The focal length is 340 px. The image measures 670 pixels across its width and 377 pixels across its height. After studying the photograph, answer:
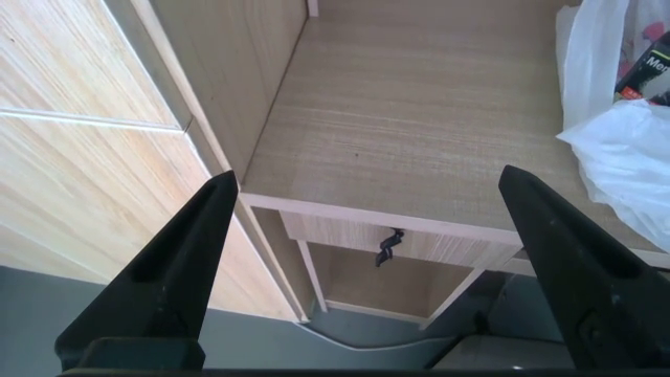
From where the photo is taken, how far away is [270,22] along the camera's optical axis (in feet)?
1.244

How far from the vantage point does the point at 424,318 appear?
839 mm

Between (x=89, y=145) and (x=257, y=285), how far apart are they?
0.395 metres

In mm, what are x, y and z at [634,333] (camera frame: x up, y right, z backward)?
(-29, 62, -70)

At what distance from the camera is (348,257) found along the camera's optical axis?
91.5cm

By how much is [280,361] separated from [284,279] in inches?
15.96

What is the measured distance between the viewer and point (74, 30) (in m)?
0.198

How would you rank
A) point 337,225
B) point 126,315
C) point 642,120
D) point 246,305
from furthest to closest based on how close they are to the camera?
point 246,305
point 337,225
point 642,120
point 126,315

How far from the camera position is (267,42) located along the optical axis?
382 millimetres

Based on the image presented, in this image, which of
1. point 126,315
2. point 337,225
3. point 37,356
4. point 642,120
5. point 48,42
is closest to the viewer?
point 126,315

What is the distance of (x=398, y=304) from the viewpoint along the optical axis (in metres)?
0.849

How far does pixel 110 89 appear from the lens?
236 millimetres

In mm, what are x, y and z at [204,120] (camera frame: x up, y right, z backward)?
(58, -105, -276)

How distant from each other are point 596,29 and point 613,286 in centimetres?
38.6

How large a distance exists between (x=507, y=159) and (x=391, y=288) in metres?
0.569

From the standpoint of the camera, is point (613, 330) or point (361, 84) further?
point (361, 84)

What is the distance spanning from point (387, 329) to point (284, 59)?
0.755 meters

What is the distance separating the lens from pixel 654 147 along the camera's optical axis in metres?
0.281

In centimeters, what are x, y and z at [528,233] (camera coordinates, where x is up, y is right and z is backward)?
(-1.3, 6.3, -11.0)

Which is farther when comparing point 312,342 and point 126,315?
point 312,342

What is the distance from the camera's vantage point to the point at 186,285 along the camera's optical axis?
0.089 m

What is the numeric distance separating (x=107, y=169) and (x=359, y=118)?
0.273 m

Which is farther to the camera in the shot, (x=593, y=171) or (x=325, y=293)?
(x=325, y=293)
